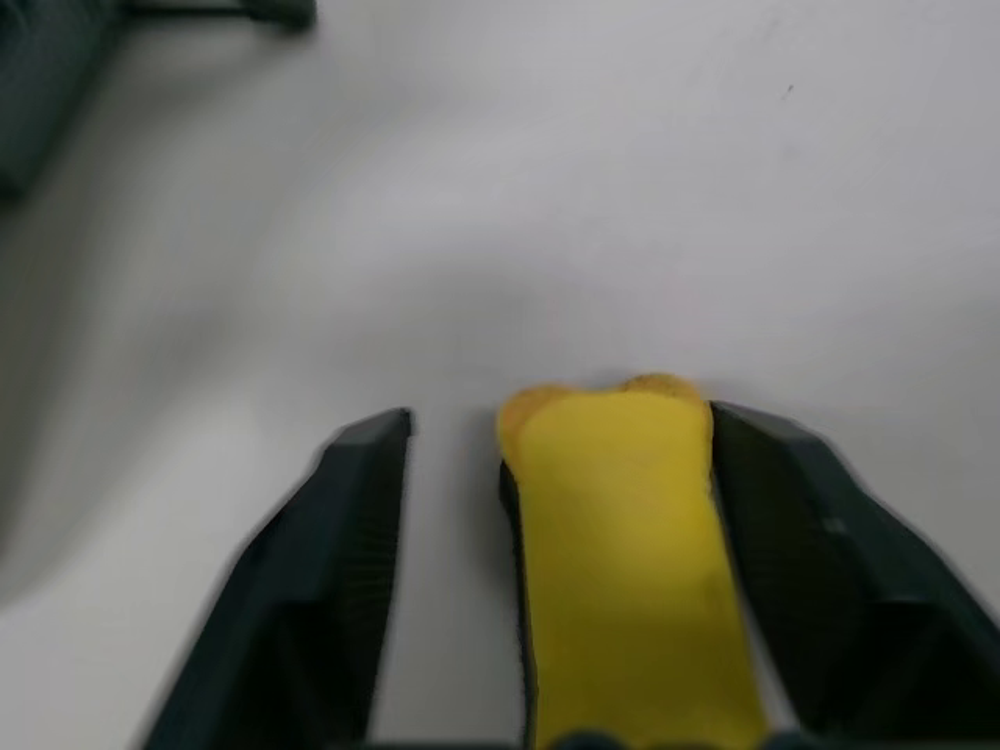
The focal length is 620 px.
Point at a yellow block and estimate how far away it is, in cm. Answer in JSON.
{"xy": [633, 610], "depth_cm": 8.2}
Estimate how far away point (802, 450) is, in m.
0.080
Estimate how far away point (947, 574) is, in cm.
6.5
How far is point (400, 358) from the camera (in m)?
0.132
